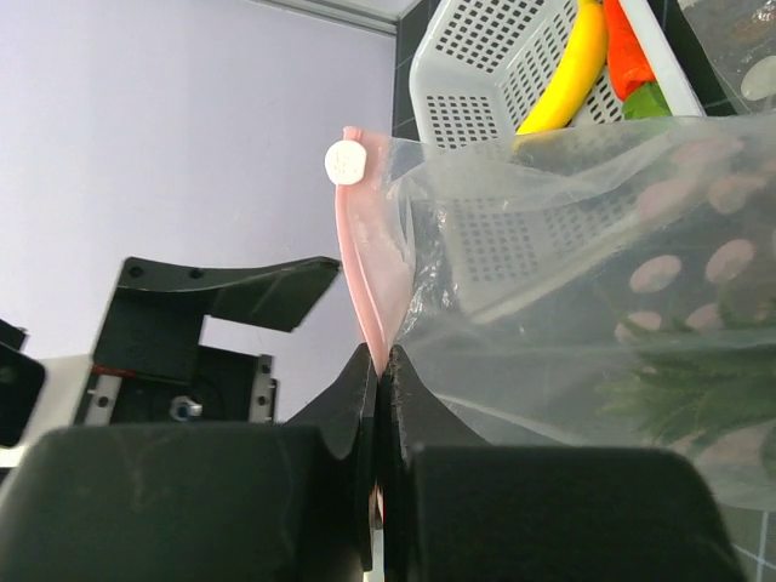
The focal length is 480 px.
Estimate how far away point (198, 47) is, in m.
0.774
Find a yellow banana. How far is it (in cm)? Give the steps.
Pixel: (564, 96)
Endpoints: (558, 67), (593, 84)
Size in the image = √((593 − 558)² + (84 − 67)²) = 39 px
Actual size ≈ 3.6 cm
Distance from the camera = focal length × actual size ÷ size in the image = 480 × 3.6 ÷ 39 = 44.3 cm
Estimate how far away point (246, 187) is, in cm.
82.9
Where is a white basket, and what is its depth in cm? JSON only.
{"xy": [489, 55], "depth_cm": 55.5}
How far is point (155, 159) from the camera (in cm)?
76.7
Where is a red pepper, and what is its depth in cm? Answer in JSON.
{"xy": [628, 67], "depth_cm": 37.2}
